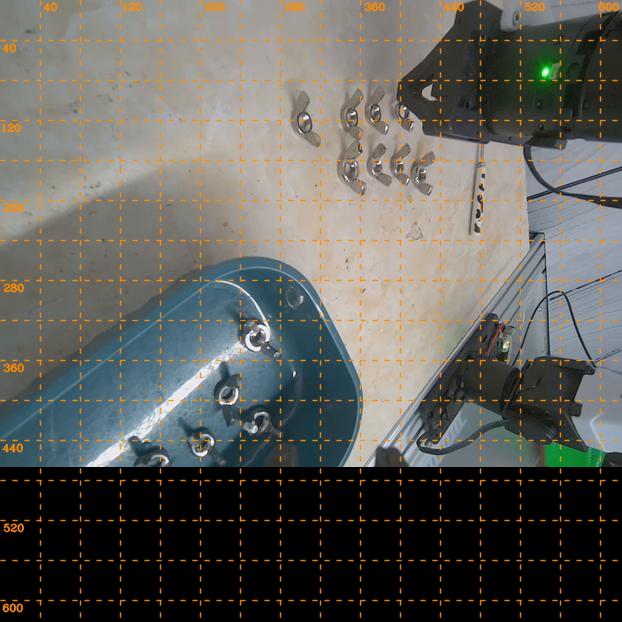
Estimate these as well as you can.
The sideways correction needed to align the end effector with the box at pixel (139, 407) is 11.1 cm to the left.
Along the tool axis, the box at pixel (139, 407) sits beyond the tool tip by 7.3 cm.
